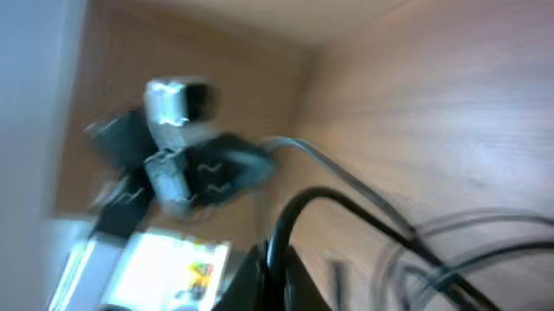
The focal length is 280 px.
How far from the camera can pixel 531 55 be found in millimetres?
319

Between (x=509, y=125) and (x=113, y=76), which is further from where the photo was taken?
(x=113, y=76)

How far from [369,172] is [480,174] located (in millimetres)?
218

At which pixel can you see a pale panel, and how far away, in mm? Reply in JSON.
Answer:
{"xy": [173, 268], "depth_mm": 2516}

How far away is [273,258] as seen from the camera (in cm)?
7.9

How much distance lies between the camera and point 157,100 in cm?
27.8

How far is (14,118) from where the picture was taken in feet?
3.380

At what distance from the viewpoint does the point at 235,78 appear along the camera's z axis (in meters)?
0.980

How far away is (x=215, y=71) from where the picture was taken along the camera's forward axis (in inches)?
37.95

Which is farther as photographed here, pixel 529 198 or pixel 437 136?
pixel 437 136

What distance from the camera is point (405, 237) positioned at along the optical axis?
0.430 meters

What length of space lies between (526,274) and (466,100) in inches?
8.73

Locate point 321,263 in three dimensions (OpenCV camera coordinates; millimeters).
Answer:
(108, 246, 637)

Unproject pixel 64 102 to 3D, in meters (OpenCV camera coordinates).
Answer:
(-0.666, -0.167, 0.883)

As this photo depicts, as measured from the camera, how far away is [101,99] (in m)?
0.904

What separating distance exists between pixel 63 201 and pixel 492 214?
113.3cm

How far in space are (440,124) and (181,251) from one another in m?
2.524

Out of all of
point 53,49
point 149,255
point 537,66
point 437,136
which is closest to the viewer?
point 537,66
